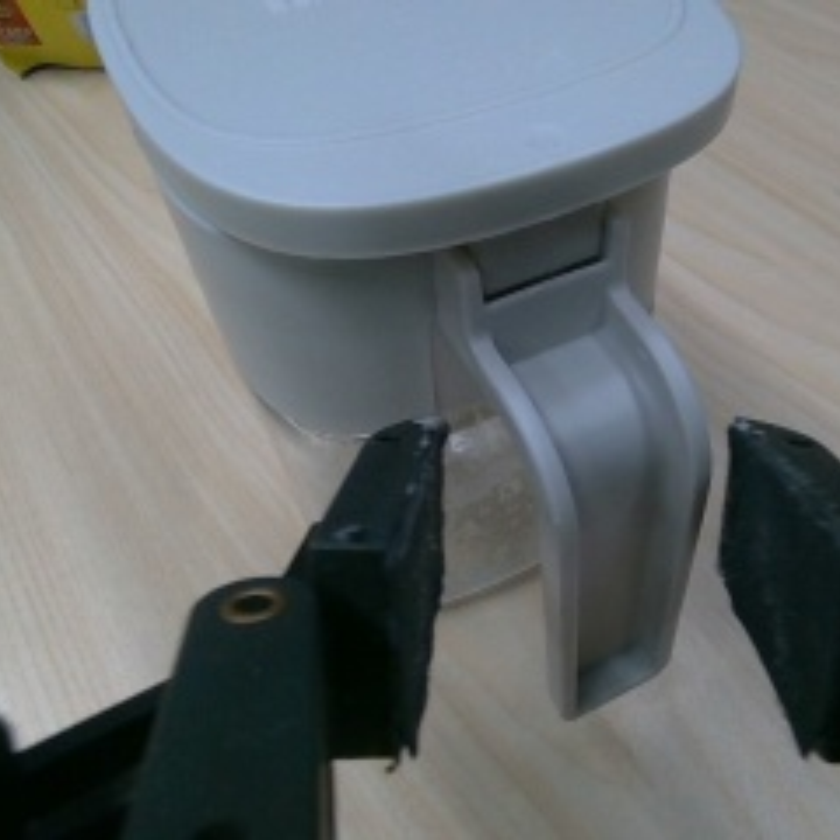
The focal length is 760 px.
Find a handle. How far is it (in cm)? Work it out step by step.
Position in the image: (565, 351)
Endpoints: (534, 477), (704, 424)
Size in the image = √((704 − 534)² + (477 − 424)²) = 178 px
Actual size ≈ 2.1 cm
Depth = focal length × actual size / size in the image = 760 × 2.1 / 178 = 9.0 cm
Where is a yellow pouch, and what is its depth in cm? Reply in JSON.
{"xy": [33, 43], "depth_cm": 30.1}
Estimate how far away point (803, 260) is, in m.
0.237
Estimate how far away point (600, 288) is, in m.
0.093
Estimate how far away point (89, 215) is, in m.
0.255
